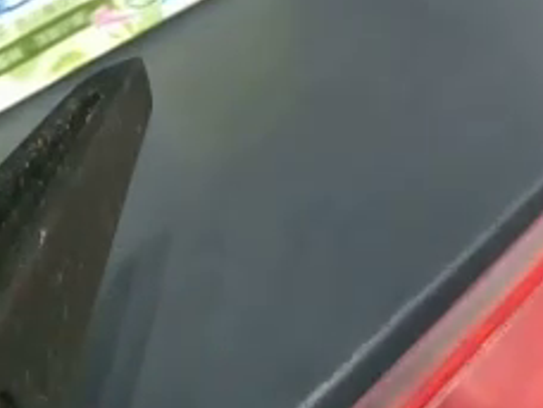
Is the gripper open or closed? can't tell from this view
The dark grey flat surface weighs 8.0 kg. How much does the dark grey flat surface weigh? 8.0 kg
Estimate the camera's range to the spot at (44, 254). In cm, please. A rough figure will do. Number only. 10
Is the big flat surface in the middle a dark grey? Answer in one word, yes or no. yes
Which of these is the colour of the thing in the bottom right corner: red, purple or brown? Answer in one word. red
